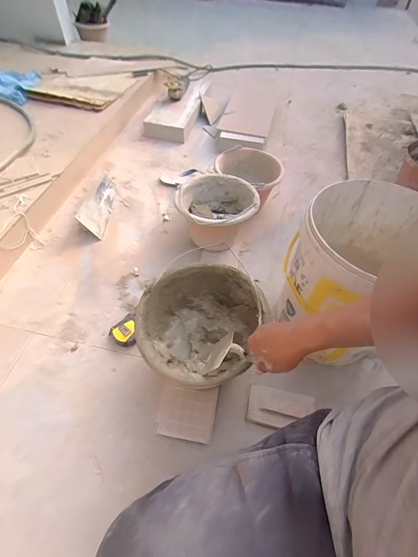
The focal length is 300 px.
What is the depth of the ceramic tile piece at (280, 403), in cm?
67.6
